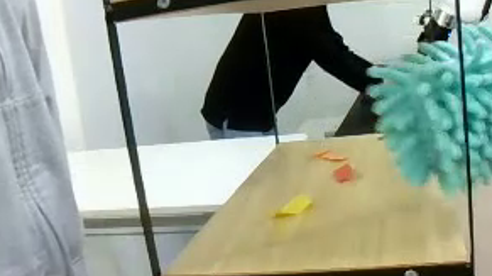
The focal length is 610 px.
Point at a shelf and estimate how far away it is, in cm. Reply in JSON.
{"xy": [333, 229], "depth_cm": 44.3}
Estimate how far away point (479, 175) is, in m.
0.413
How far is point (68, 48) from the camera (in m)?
1.879
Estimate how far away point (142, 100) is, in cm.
242.9
